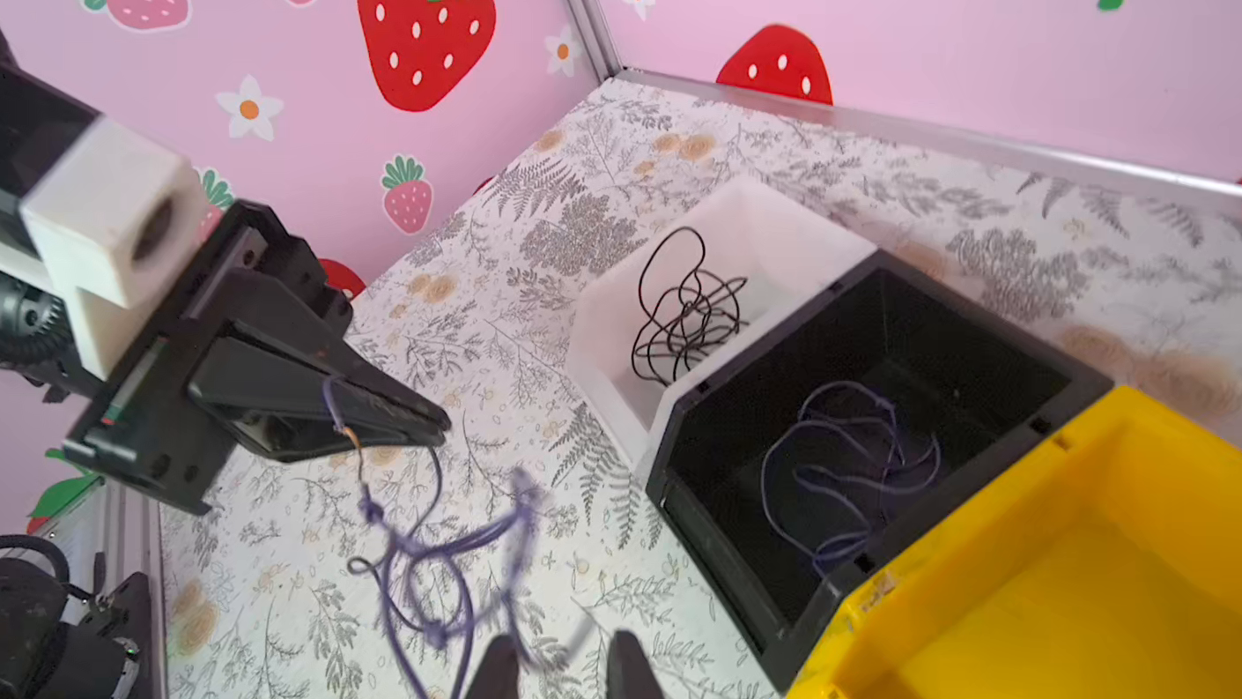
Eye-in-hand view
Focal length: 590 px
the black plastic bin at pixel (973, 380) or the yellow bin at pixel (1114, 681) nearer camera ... The yellow bin
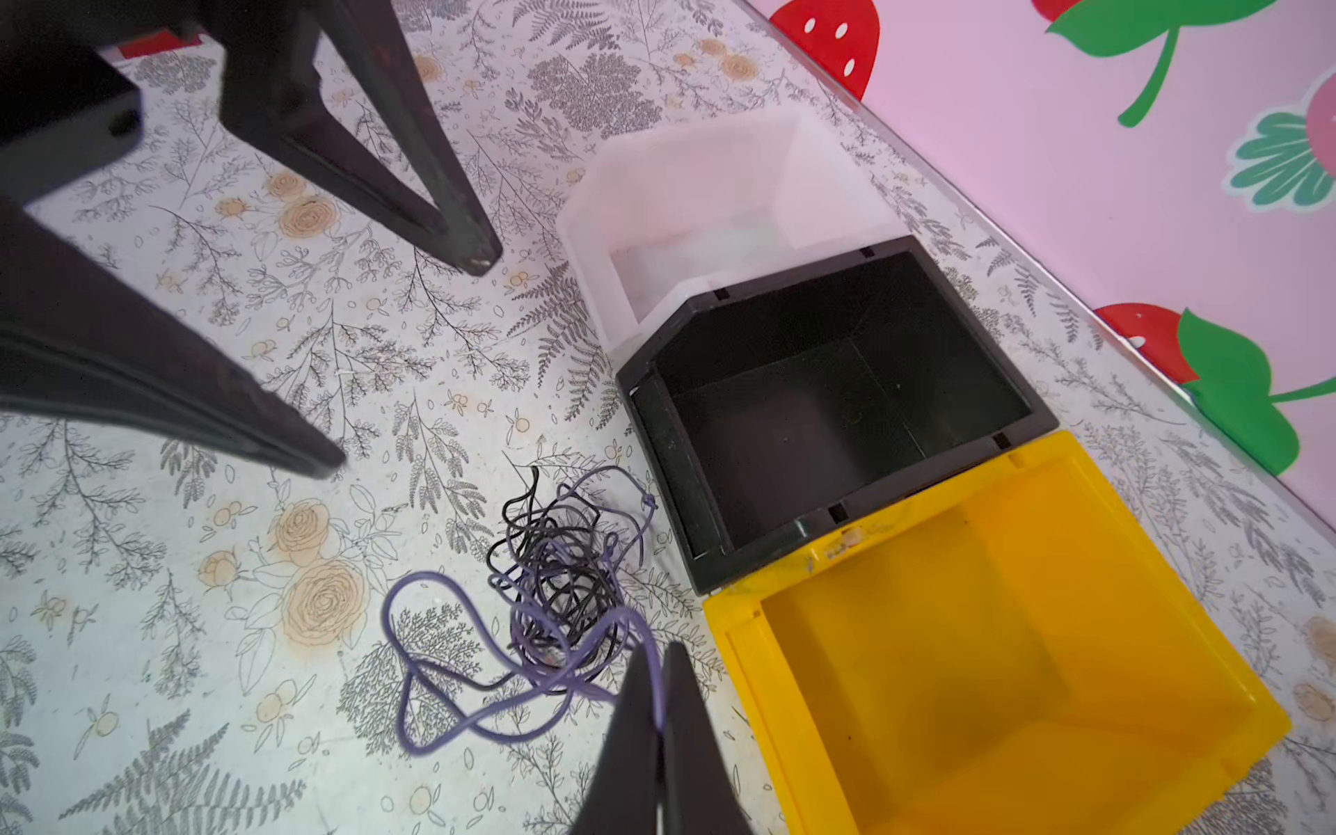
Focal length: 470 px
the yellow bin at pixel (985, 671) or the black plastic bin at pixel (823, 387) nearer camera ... The yellow bin
